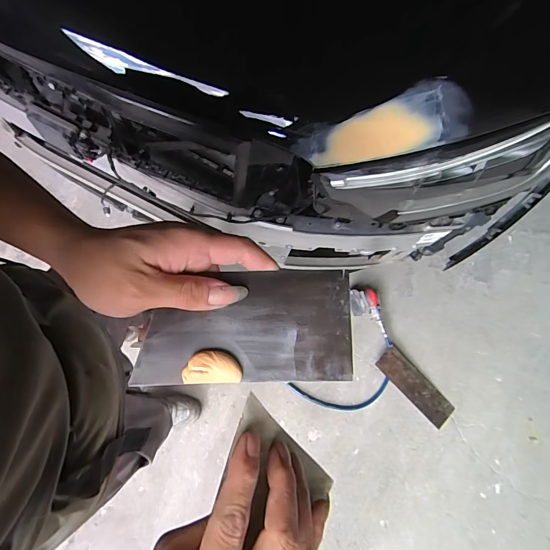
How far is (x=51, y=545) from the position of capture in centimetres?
38.1

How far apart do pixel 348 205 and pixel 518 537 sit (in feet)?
4.208

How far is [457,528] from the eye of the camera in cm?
125.0

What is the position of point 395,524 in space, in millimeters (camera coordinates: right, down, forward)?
(387, 811, 1235)

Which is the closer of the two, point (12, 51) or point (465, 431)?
point (12, 51)

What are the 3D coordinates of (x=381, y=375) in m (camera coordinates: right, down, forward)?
(0.375, 0.359, 1.343)

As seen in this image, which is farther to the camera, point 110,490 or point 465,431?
point 465,431

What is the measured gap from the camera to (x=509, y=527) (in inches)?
49.72

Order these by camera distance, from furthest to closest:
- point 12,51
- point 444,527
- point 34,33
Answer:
1. point 444,527
2. point 12,51
3. point 34,33

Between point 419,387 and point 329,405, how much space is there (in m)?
0.327

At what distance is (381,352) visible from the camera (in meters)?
1.365

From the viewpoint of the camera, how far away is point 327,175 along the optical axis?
59.0cm

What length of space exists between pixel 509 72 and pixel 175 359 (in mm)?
663

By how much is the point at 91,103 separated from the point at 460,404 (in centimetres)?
144.4

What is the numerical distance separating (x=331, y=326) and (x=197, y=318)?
0.091 metres

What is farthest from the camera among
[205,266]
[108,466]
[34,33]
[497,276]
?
[497,276]

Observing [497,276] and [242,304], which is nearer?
[242,304]

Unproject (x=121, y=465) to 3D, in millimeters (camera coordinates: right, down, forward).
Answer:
(-208, 256, 485)

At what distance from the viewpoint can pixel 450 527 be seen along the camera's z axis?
4.106 feet

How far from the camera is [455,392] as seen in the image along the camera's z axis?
1368mm

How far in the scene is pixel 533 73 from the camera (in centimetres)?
58.0

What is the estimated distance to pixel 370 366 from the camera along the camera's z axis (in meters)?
1.358

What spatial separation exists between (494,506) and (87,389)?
143.9 centimetres
